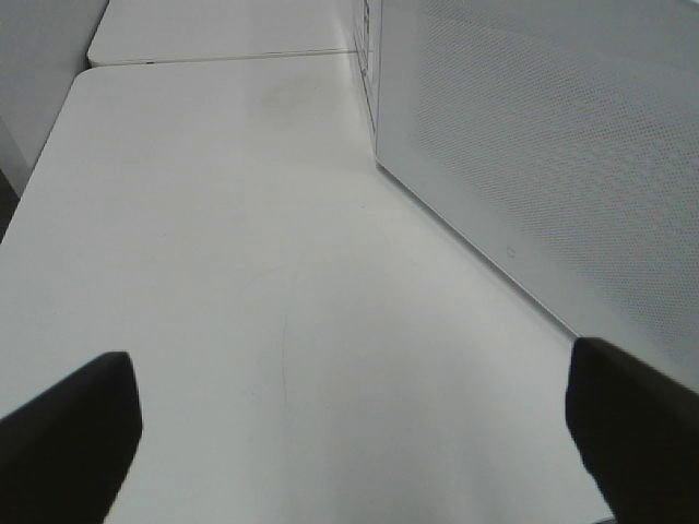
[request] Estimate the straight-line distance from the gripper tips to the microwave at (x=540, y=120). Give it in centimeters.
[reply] Approximately 28.6cm
